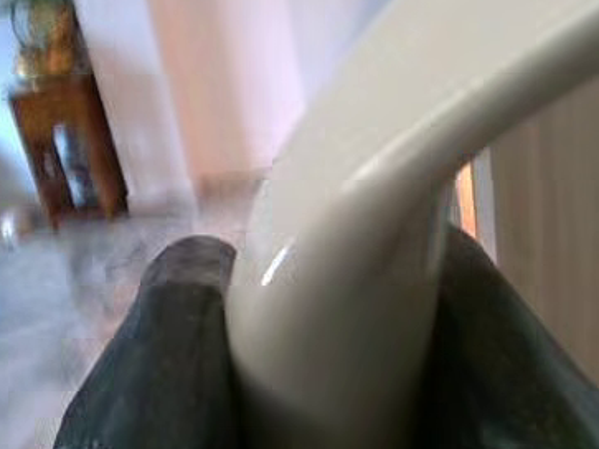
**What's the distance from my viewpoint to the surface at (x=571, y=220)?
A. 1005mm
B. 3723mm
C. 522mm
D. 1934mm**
A.

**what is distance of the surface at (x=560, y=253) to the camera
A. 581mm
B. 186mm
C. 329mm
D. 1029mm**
D.

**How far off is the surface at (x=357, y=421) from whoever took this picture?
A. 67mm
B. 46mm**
A.

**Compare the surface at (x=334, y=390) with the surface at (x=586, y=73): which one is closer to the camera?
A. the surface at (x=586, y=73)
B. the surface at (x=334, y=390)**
B.

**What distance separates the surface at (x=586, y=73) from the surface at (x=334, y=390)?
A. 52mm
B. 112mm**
A.

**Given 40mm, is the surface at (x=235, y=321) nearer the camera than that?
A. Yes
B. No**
B.

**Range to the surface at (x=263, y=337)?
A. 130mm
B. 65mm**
B.

